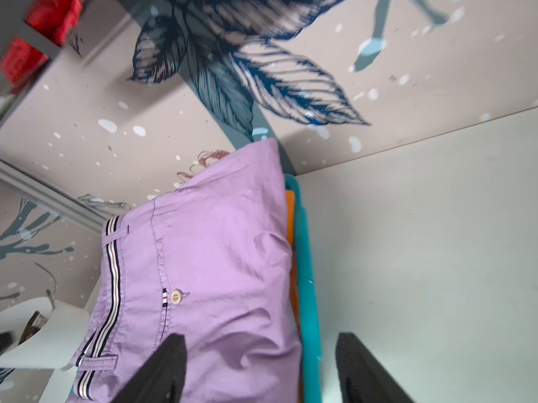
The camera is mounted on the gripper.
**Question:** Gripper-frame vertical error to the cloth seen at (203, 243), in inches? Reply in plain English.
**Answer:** In the end effector's frame, the vertical correction needed to align with the cloth seen at (203, 243) is 2.9 inches down.

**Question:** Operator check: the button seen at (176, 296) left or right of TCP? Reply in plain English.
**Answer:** The side of the gripper that the button seen at (176, 296) is on is the left.

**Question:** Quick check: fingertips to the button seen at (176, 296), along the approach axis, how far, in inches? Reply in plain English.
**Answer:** The button seen at (176, 296) lies ahead of the gripper tips, along the gripper axis, by 5.7 inches.

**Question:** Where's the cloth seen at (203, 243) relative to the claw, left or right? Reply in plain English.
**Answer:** With respect to the fingers, the cloth seen at (203, 243) is located on the left.

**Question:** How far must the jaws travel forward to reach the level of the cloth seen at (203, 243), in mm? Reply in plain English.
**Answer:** The approach depth from the fingertips to the cloth seen at (203, 243) is about 171 millimetres.

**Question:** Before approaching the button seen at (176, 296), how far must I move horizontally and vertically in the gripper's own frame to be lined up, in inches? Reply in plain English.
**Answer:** The in-plane displacement from the gripper axis to the button seen at (176, 296) amounts to 3.8 inches left and 4.9 inches down.

